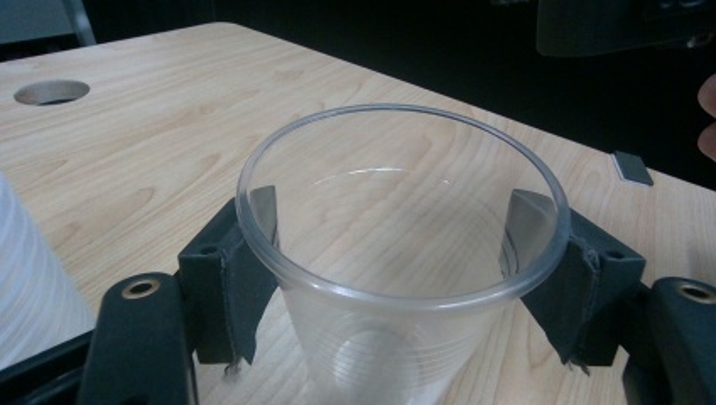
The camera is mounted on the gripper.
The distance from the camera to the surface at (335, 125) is 96 millimetres.
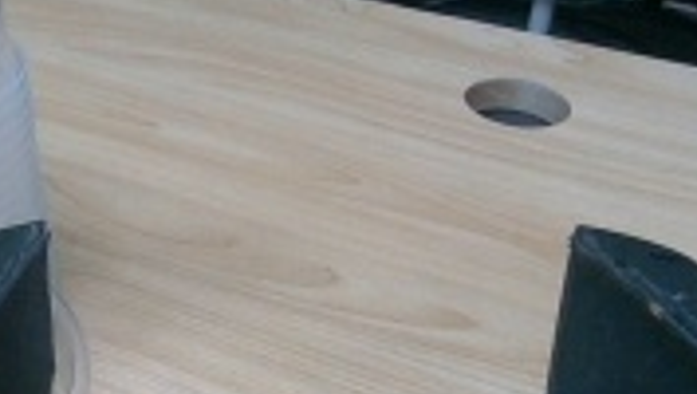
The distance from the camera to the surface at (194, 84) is 426 millimetres.
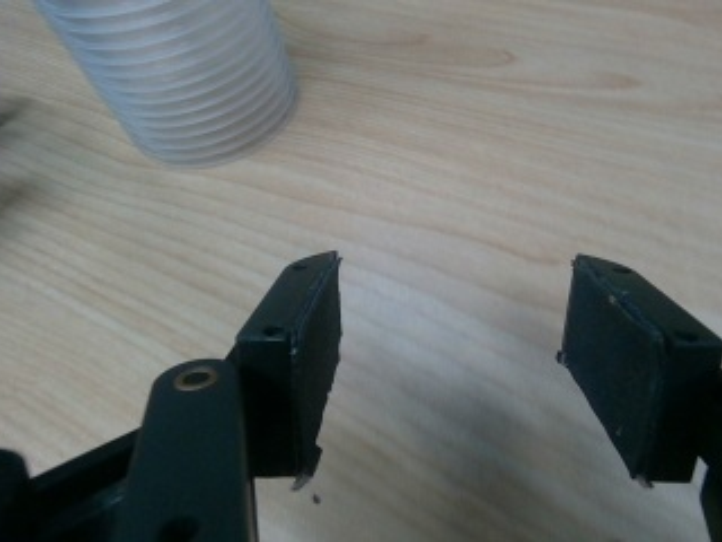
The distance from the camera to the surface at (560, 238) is 147 millimetres.
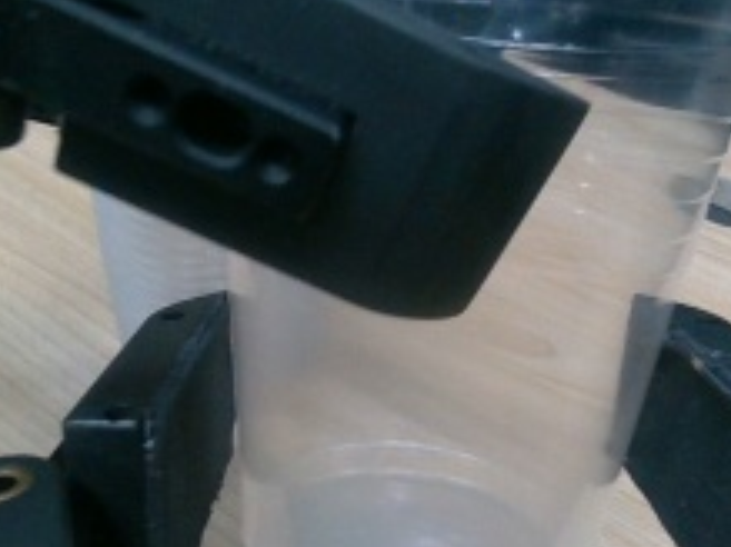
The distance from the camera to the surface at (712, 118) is 71 millimetres.
